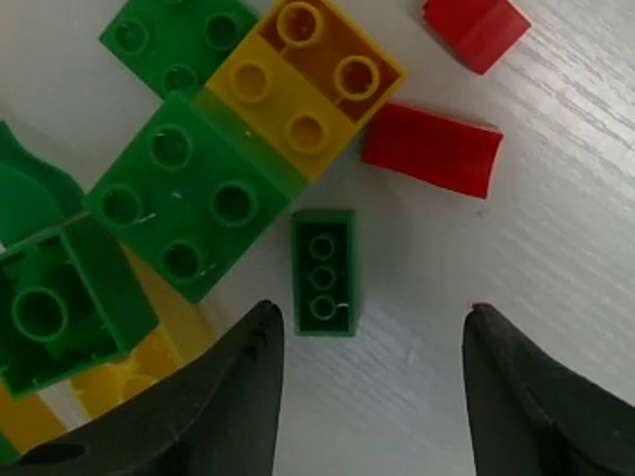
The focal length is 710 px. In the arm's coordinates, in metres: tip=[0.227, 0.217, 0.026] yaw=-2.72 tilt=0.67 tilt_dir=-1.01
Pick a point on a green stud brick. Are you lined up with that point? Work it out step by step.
Green stud brick: at (181, 22)
Spot straight below the gripper: (389, 269)
Gap right in the picture ≈ -0.050 m
Gap up in the picture ≈ 0.063 m
Picture right, in the arm's axes = (cos(yaw), sin(yaw)) = (cos(-2.72), sin(-2.72)) = (-0.912, -0.409)
Picture up, in the arm's axes = (-sin(yaw), cos(yaw)) = (0.409, -0.912)
Move = gap right × picture right + gap up × picture up = -0.050 × (-0.912, -0.409) + 0.063 × (0.409, -0.912) = (0.071, -0.037) m
Goal = tip + move = (0.227, 0.217) + (0.071, -0.037) = (0.298, 0.180) m
Length of the move = √(0.071² + (-0.037)²) = 0.080 m
Lined up (within 0.02 m)? 0.080 ≥ 0.02, so no
